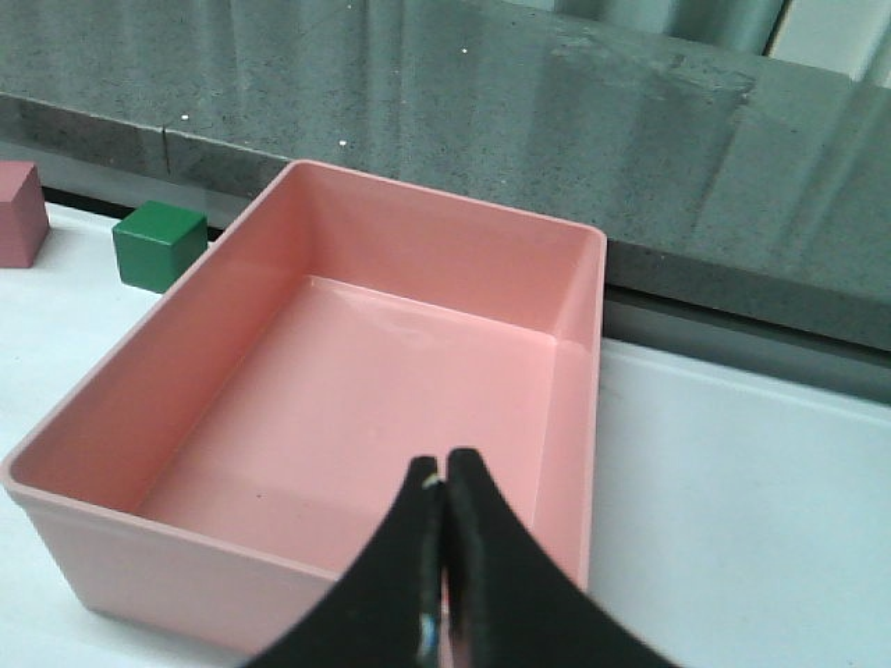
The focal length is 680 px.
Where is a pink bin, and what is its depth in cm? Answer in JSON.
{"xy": [372, 323], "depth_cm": 52.4}
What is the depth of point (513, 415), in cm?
47.1
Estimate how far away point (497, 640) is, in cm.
6.4
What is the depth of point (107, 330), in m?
0.49
